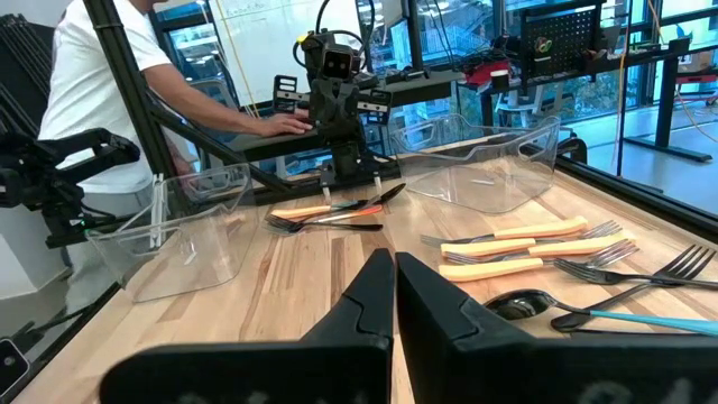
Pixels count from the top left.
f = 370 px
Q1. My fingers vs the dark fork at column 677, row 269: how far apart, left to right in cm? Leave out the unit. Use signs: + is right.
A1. 29

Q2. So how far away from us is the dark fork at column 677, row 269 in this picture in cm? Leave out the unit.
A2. 35

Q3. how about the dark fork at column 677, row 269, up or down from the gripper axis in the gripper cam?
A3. down

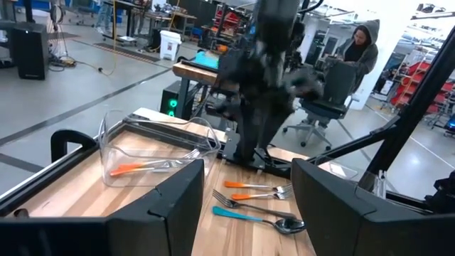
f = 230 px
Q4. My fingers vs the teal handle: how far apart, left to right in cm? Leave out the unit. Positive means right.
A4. -3

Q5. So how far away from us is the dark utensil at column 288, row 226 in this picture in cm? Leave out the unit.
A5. 49

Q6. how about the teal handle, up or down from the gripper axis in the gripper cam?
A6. down

